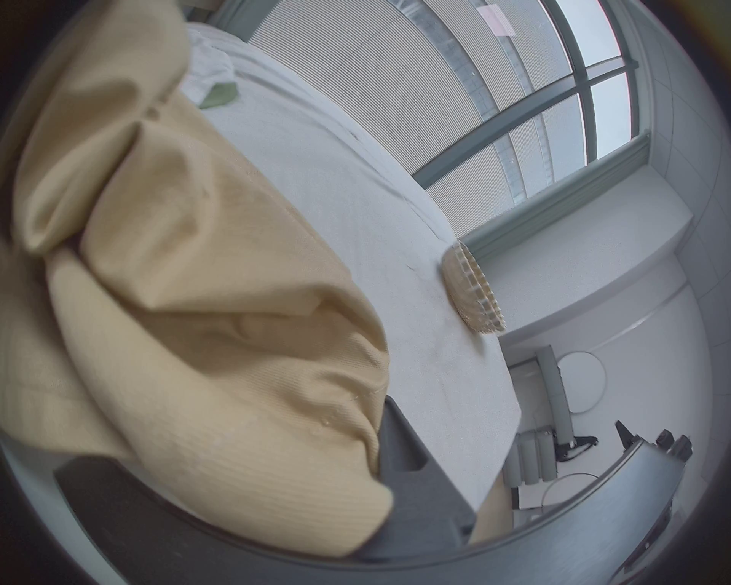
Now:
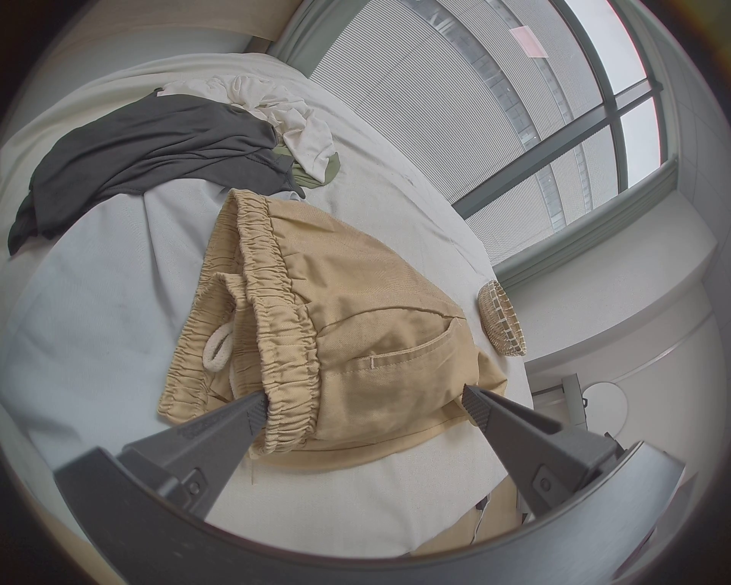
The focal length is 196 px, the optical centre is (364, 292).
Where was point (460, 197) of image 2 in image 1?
[416, 170]
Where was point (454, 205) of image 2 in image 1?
[411, 175]
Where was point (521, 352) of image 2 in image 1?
[500, 327]
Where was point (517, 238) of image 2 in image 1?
[479, 210]
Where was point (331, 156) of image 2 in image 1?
[221, 82]
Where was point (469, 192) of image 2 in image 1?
[425, 164]
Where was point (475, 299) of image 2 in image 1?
[437, 264]
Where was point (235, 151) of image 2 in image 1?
out of view
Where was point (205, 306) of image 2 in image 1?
out of view
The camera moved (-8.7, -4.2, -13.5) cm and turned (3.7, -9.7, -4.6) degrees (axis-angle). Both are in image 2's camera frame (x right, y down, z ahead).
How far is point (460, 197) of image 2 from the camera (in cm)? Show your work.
Match in image 1: (416, 170)
Lens distortion: too large to triangulate
Depth by eye ≈ 132.6 cm
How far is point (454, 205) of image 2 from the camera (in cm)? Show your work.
Match in image 1: (411, 175)
Lens distortion: too large to triangulate
Depth by eye ≈ 137.4 cm
